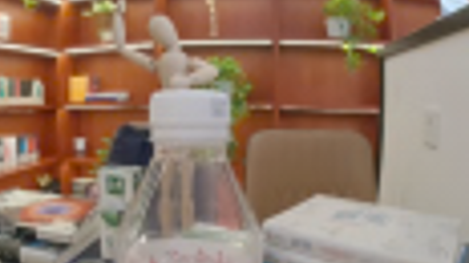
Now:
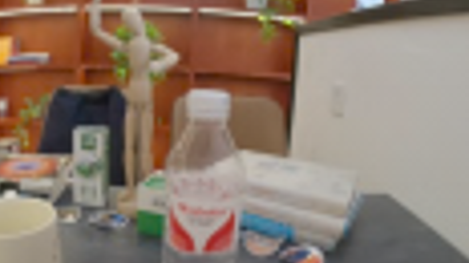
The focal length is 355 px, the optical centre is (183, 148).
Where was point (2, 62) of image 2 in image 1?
[79, 100]
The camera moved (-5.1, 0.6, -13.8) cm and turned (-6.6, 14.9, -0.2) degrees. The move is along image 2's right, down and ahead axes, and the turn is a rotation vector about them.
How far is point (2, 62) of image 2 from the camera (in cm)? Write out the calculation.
Same point in image 1: (79, 100)
Lens distortion: too large to triangulate
Depth by eye ≈ 238.3 cm
